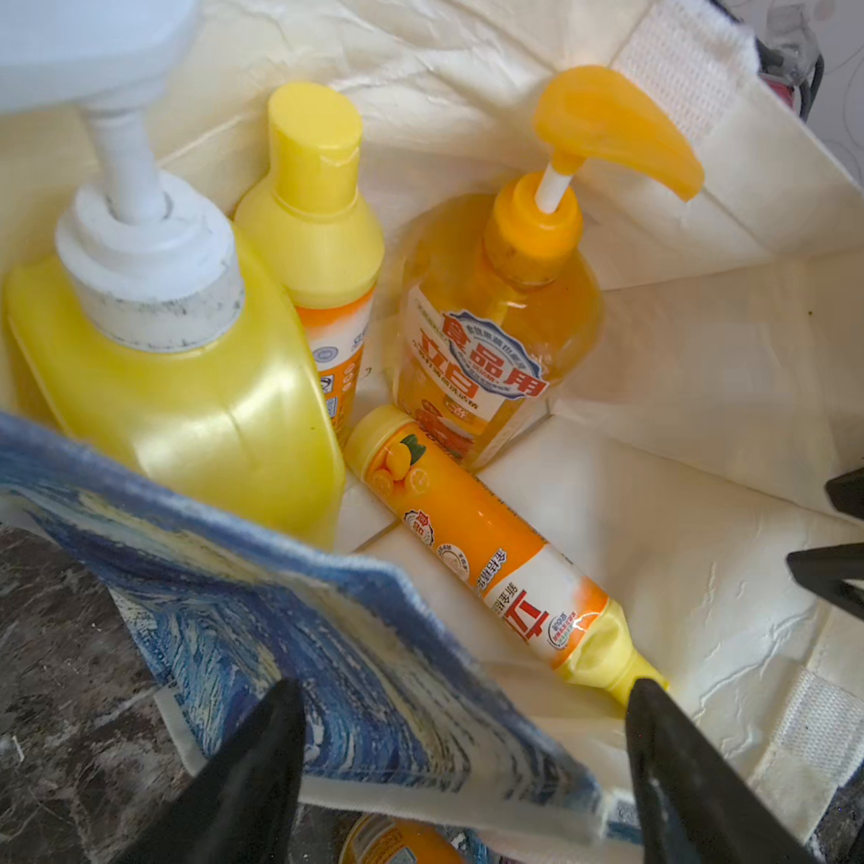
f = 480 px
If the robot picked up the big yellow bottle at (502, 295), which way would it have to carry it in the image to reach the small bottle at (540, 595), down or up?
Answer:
Down
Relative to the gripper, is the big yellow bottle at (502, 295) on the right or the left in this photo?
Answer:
Right
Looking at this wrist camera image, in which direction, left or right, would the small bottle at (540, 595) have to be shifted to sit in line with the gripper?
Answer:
Left
